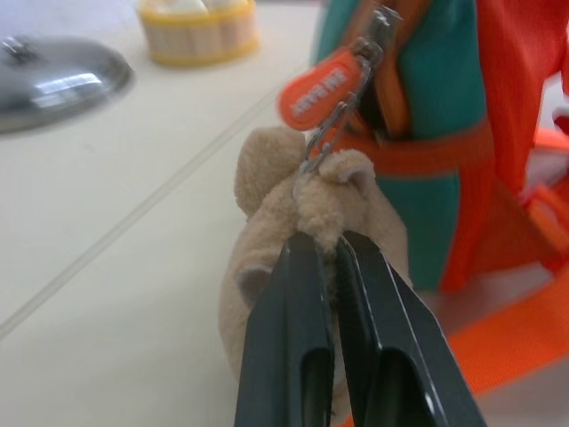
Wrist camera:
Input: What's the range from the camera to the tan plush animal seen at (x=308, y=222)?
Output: 3.6 inches
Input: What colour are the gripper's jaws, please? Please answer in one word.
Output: Black
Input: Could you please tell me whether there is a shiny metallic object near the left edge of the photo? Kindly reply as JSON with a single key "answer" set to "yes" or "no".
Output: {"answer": "yes"}
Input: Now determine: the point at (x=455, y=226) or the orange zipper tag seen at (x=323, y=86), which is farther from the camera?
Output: the point at (x=455, y=226)
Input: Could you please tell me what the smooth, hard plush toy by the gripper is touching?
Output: The plush toy actually looks soft and fuzzy rather than smooth and hard, and it is touching the gripper's jaws.
